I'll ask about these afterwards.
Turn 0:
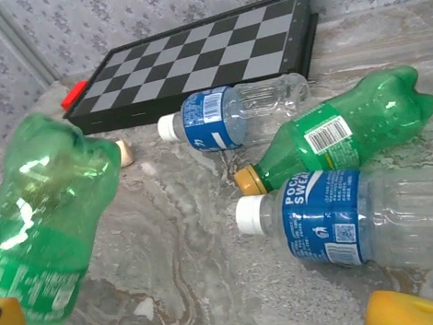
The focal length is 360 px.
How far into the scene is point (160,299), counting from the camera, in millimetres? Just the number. 301
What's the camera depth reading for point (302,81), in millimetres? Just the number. 338
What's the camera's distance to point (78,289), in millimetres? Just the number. 194
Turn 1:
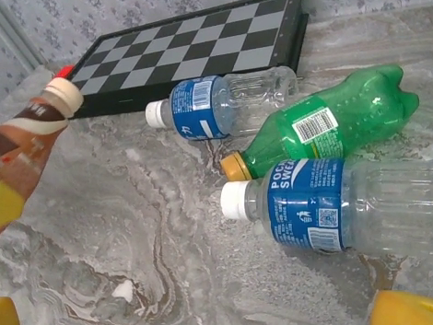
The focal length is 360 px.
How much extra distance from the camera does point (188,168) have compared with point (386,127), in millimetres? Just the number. 90
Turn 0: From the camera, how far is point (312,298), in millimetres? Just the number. 254
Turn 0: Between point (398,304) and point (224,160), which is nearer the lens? point (398,304)
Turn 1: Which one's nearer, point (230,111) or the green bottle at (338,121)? green bottle at (338,121)
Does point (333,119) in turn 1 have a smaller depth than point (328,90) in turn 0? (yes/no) Yes
